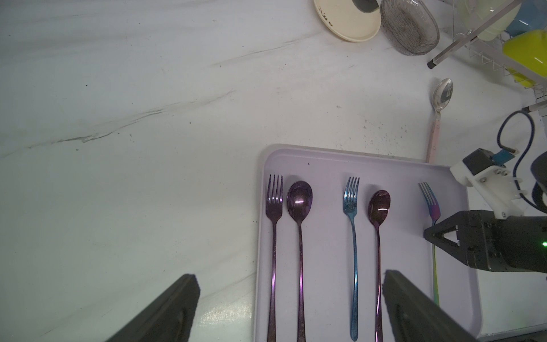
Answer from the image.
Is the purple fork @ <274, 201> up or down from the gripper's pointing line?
Down
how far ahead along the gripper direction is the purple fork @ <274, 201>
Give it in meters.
Roughly 0.157 m
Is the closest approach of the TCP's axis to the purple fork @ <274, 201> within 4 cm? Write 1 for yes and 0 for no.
0
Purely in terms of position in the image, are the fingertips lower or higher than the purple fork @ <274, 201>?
Lower
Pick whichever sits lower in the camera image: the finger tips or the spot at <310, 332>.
The spot at <310, 332>
